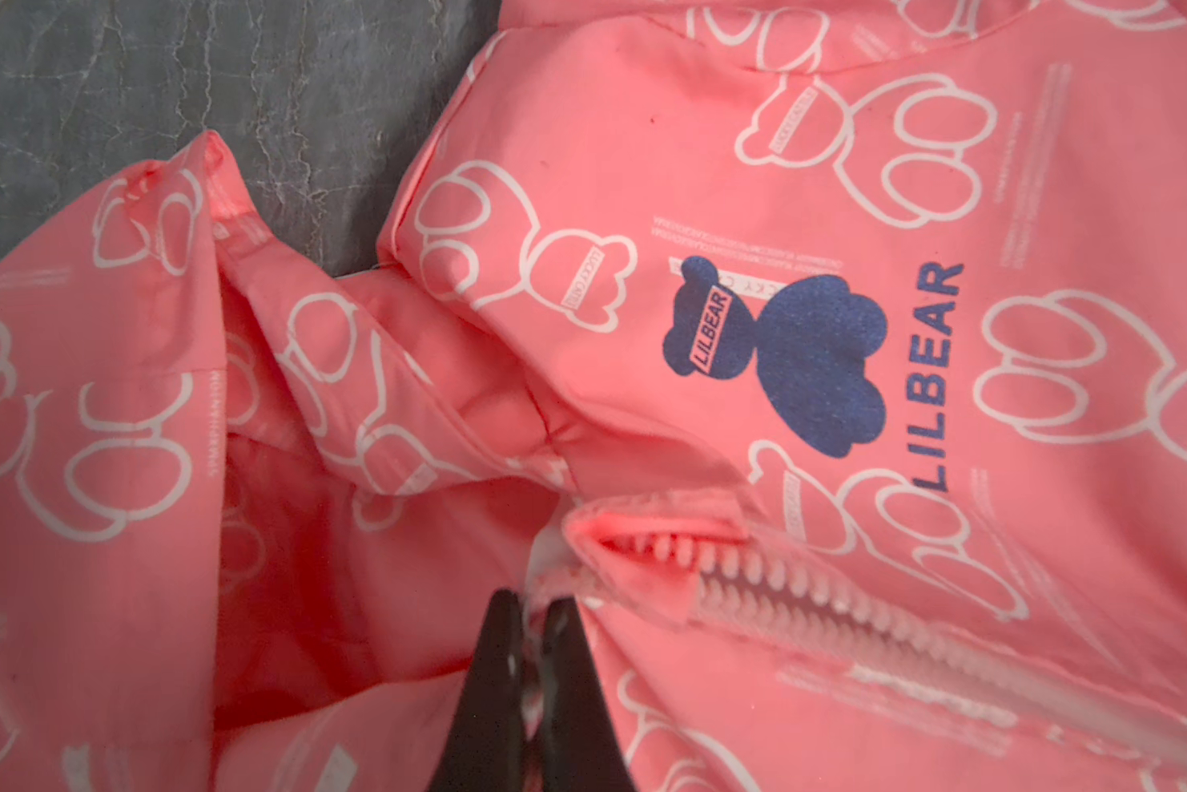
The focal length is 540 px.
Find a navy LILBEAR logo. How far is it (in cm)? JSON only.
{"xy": [816, 335], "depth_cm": 15.8}
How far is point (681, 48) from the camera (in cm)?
16.1
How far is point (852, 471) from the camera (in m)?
0.151
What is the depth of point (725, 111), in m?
0.164
